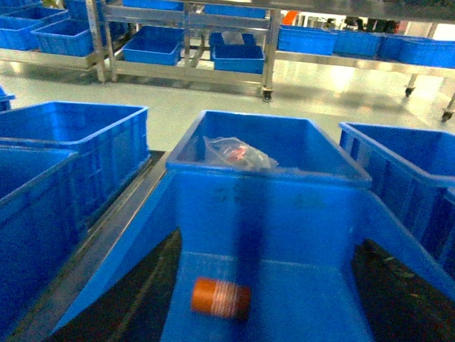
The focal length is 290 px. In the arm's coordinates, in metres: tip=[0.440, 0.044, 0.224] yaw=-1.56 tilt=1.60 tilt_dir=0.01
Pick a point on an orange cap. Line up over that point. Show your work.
Orange cap: pixel (221, 298)
Spot straight below the gripper: below the picture
Error right in the picture: about -0.006 m
Error up in the picture: about 0.189 m
Picture right, in the arm's axes = (cos(yaw), sin(yaw)) = (cos(-1.56), sin(-1.56)) = (0.011, -1.000)
Picture up, in the arm's axes = (-sin(yaw), cos(yaw)) = (1.000, 0.011)
Move = error right * picture right + error up * picture up = -0.006 * (0.011, -1.000) + 0.189 * (1.000, 0.011) = (0.189, 0.008) m
New position = tip + move = (0.440, 0.044) + (0.189, 0.008) = (0.629, 0.052) m
Distance to move = sqrt(0.189^2 + 0.008^2) = 0.189 m
Already lined up (within 0.02 m)? 0.189 >= 0.02, so no
